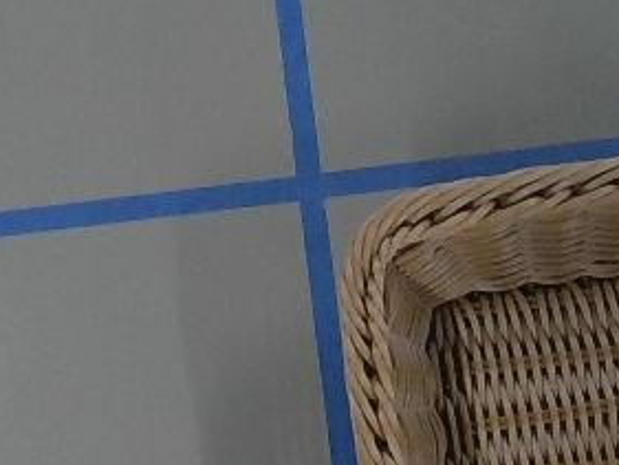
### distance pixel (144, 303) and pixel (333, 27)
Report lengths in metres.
Measured point to point, pixel (144, 303) and pixel (333, 27) are 0.141 meters apart.

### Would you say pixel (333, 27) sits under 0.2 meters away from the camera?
No.

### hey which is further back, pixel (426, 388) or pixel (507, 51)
Comparing pixel (426, 388) with pixel (507, 51), the object at greater depth is pixel (507, 51).

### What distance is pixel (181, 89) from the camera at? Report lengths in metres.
Measured from the camera, pixel (181, 89) is 0.434 meters away.

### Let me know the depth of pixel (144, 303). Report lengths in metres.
The distance between the lens and pixel (144, 303) is 0.415 meters.

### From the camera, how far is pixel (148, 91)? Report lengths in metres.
From where the picture was taken, pixel (148, 91) is about 0.433 meters away.

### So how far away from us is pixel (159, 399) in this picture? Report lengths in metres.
From the look of it, pixel (159, 399) is 0.407 meters from the camera.

